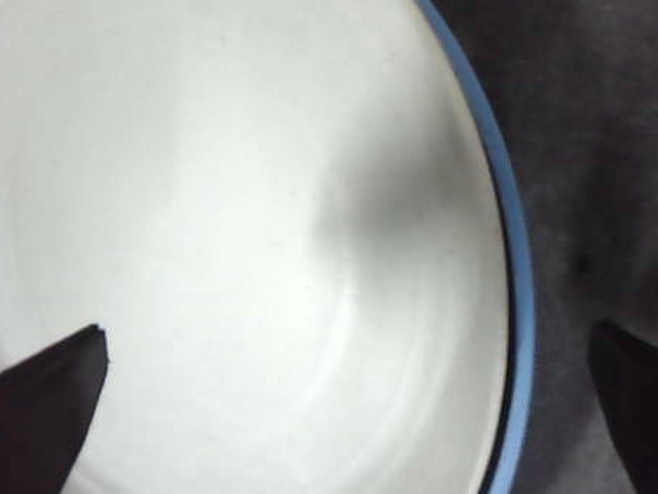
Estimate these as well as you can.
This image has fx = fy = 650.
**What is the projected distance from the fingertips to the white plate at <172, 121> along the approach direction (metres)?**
0.069

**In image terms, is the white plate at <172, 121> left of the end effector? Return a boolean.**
true

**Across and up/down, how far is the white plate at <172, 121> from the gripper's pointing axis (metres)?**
0.049 left / 0.024 up

